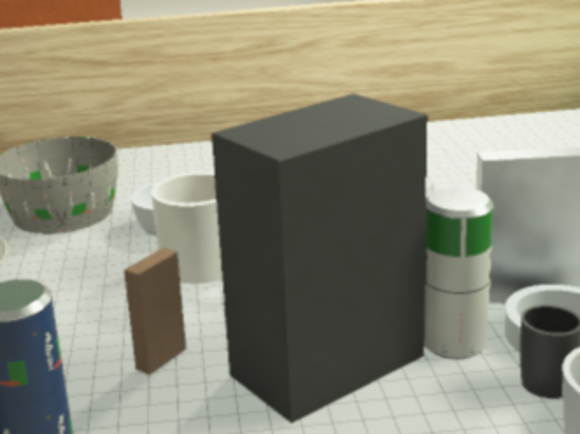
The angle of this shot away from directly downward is 66 deg.
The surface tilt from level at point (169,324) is 90 deg.
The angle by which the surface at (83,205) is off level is 78 deg.
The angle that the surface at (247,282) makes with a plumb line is 0 deg.
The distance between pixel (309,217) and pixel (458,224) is 14 centimeters.
